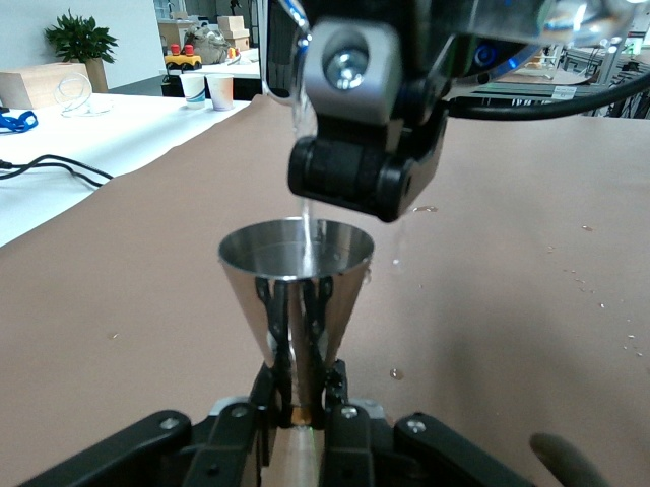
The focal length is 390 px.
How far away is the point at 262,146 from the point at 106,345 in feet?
1.758

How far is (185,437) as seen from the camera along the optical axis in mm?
110

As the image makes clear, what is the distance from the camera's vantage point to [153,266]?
1.340 ft

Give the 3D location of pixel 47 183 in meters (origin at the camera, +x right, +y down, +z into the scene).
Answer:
(-0.445, -0.102, 0.618)

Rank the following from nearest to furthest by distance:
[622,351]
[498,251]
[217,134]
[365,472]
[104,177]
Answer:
[365,472] → [622,351] → [498,251] → [104,177] → [217,134]

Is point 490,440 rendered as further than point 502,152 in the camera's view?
No

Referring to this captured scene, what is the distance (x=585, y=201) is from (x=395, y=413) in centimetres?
48.5

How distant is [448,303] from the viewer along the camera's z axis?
364 mm

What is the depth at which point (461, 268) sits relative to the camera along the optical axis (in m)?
0.415

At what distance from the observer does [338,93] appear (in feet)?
0.378

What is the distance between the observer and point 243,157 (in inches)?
28.01

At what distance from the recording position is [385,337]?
325mm

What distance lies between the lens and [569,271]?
412 mm

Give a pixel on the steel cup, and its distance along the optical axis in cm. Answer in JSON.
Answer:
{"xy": [297, 277], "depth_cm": 10.2}

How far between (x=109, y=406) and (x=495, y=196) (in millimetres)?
537

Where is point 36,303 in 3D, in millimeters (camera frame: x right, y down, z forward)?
(-263, 51, 351)

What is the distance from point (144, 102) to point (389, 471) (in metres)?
1.273

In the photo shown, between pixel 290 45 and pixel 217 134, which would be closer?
pixel 290 45
